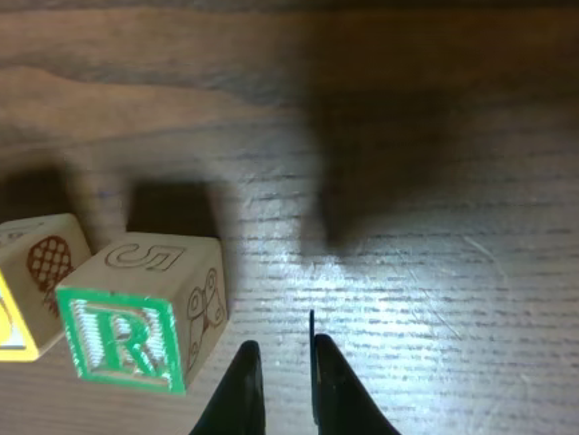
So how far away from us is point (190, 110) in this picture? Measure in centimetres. 10.6
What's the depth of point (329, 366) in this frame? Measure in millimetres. 77
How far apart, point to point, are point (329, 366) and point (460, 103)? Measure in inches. 2.4
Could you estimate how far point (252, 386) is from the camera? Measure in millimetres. 73
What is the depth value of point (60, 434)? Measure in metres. 0.170
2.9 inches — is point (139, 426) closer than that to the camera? no
